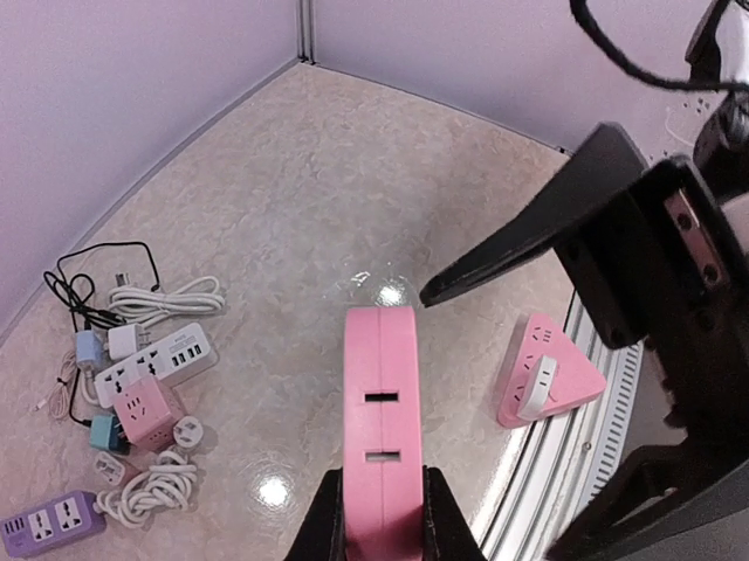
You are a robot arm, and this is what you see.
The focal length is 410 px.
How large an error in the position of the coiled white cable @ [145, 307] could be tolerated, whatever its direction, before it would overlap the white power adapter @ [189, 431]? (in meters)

0.14

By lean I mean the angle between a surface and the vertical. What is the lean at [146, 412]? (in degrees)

89

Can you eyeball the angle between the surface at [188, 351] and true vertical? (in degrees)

85

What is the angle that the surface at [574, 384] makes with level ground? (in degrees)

11

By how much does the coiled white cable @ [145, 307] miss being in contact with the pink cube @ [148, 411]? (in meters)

0.10

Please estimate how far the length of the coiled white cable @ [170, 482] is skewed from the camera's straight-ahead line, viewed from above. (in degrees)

50

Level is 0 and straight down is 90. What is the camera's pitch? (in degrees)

57

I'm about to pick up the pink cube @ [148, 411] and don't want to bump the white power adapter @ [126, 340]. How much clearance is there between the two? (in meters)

0.06

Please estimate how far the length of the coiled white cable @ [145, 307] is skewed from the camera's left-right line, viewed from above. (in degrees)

11

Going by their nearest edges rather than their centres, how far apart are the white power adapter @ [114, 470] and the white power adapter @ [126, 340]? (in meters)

0.12

